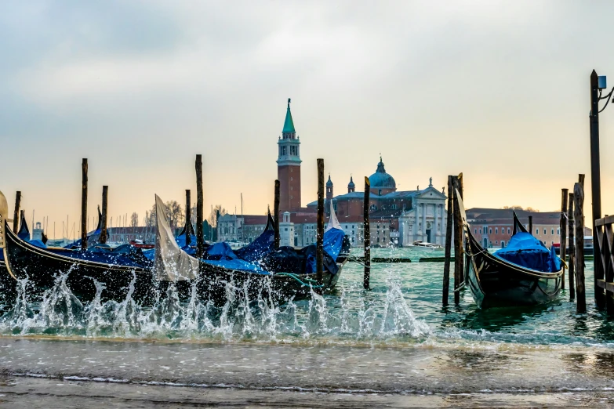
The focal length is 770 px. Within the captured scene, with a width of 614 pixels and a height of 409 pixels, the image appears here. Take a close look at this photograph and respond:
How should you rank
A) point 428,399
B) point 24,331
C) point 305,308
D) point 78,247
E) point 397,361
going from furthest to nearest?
point 78,247
point 305,308
point 24,331
point 397,361
point 428,399

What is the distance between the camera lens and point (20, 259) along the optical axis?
10.6 m

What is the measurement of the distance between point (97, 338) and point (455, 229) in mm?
5795

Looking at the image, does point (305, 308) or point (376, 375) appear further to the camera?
point (305, 308)

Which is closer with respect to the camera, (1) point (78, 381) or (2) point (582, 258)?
(1) point (78, 381)

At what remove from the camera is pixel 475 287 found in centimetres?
1233

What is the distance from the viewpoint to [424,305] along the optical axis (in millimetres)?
14445

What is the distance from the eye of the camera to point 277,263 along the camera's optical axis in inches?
569

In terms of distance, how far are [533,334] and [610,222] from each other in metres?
1.76

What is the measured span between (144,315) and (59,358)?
4.17 meters

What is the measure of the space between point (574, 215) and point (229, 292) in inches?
209

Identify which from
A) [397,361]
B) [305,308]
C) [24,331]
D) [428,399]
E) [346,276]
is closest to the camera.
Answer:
[428,399]

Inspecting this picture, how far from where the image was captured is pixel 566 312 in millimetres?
12258

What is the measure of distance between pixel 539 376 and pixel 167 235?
17.9 ft

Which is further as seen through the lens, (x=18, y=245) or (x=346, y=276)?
(x=346, y=276)

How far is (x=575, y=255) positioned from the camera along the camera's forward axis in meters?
10.8

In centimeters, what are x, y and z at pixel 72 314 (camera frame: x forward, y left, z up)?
(1099, 336, -158)

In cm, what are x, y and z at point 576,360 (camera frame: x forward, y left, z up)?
(697, -245, -142)

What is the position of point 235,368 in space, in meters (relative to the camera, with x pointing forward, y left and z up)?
(6.46, 0.60, -1.38)

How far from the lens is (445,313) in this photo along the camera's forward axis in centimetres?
1258

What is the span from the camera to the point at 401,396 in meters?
5.33

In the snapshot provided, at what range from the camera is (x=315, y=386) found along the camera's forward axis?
565 cm

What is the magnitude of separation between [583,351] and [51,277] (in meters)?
7.54
